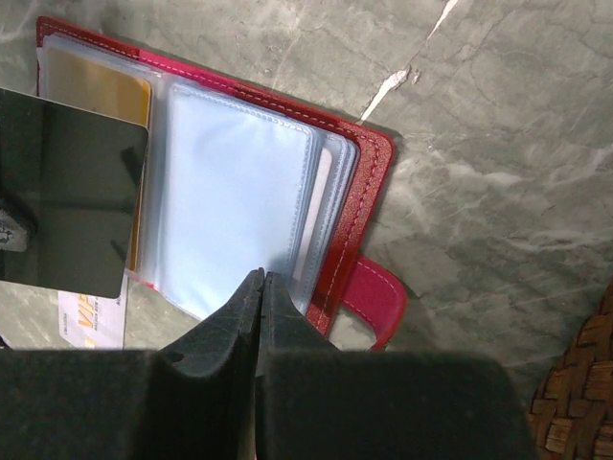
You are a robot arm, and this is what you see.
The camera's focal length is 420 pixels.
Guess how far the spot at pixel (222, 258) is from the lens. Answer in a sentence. In camera coordinates, the spot at pixel (222, 258) has a depth of 15.9 cm.
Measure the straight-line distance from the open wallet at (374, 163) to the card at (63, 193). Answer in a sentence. The segment joining the open wallet at (374, 163) and the card at (63, 193) has a length of 11.8 cm.
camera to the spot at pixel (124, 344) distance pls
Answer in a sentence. From the lens, the spot at pixel (124, 344) is about 22.7 cm away.
